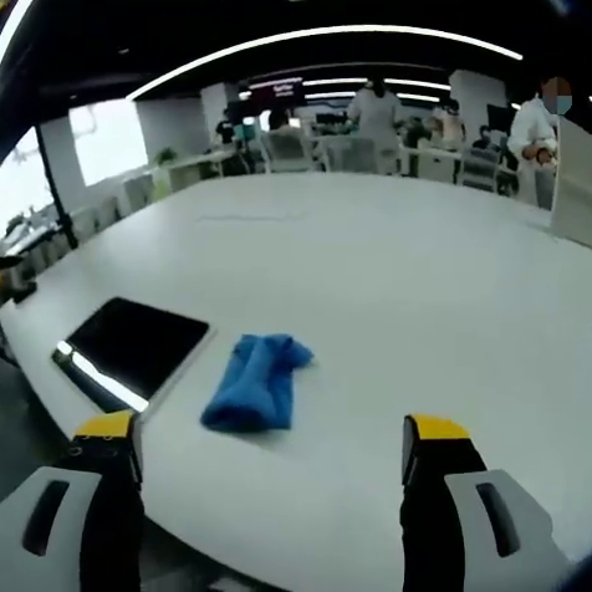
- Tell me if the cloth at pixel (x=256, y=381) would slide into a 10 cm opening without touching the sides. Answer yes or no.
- yes
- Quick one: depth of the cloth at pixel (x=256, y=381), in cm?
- around 19.3 cm
